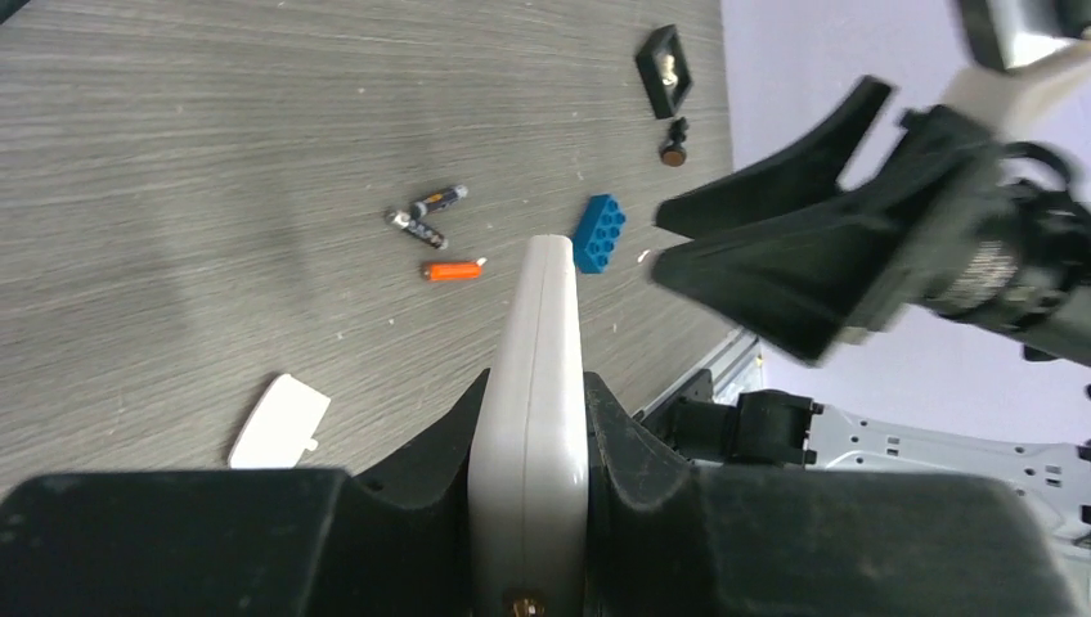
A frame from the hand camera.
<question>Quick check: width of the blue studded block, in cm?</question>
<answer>3.8 cm</answer>
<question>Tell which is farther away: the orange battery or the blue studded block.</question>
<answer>the blue studded block</answer>
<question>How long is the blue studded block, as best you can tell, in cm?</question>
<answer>7.0 cm</answer>
